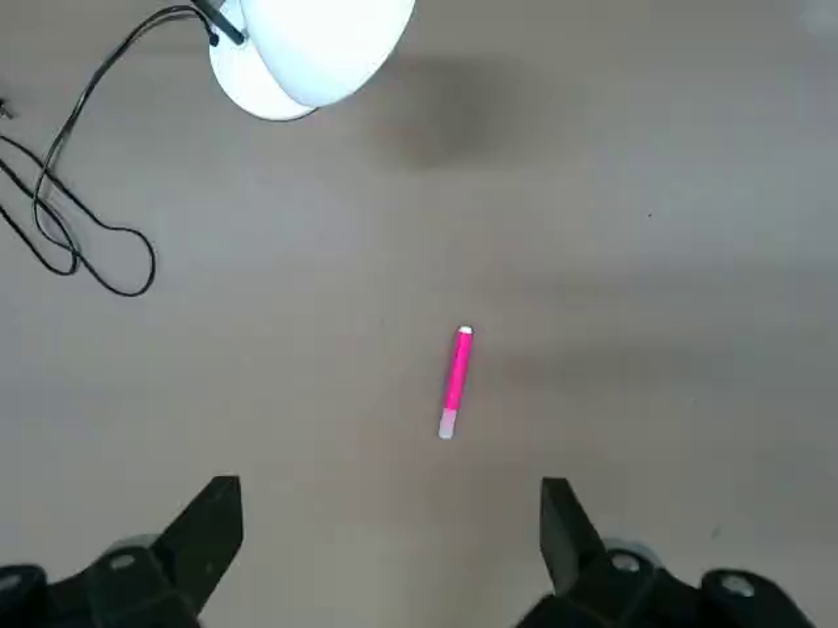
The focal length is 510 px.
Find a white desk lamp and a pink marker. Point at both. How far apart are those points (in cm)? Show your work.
White desk lamp: pixel (316, 51), depth ≈ 27.8 cm
Pink marker: pixel (455, 383), depth ≈ 58.0 cm
Difference in the image plane ≈ 24.0 cm
Depth difference = 58.0 − 27.8 = 30.2 cm
Distance = √(difference in the image plane² + depth difference²) = √(24.0² + 30.2²) = 38.6 cm
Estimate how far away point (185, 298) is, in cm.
57.8
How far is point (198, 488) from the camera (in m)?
0.609
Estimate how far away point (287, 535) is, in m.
0.617
